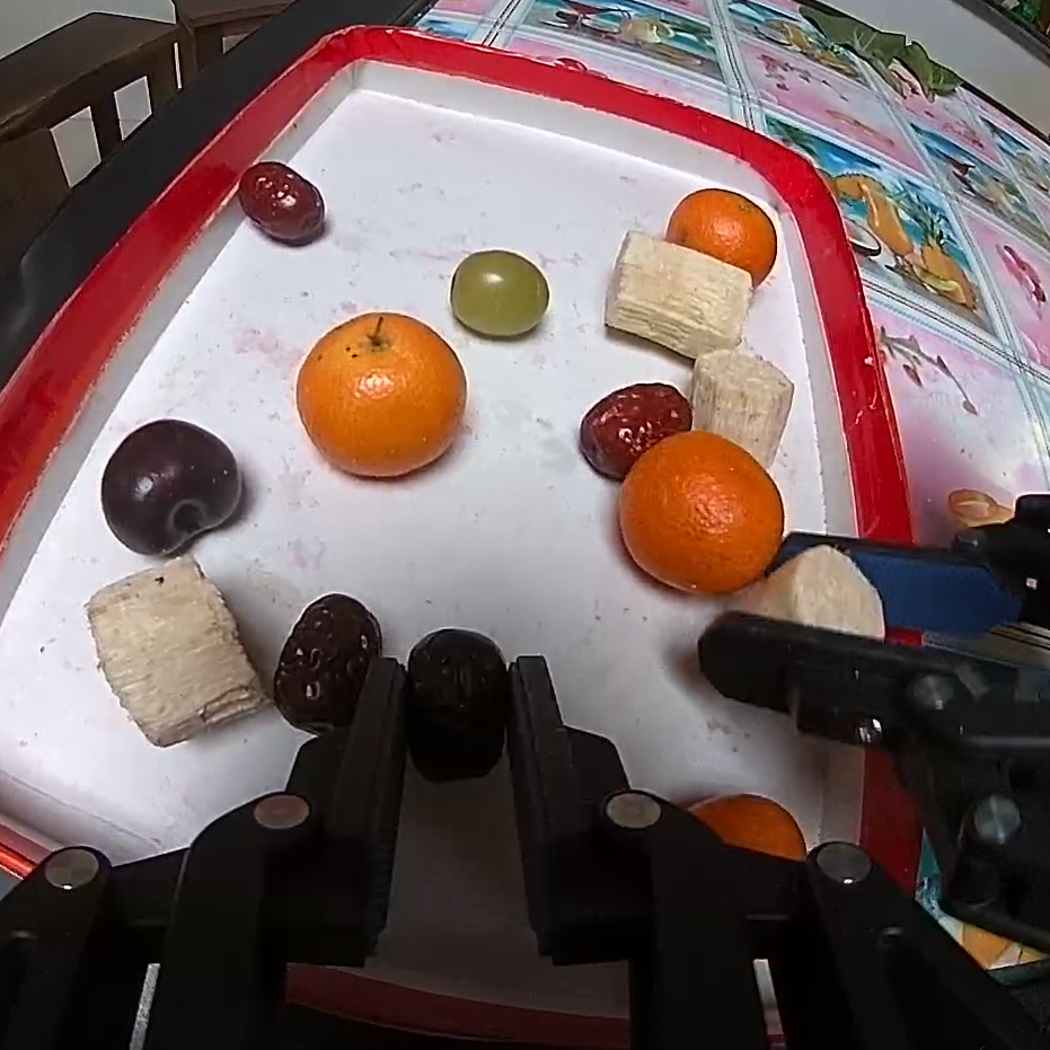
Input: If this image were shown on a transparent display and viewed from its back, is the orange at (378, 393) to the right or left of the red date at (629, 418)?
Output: right
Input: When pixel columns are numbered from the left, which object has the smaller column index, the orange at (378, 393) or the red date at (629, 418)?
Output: the orange
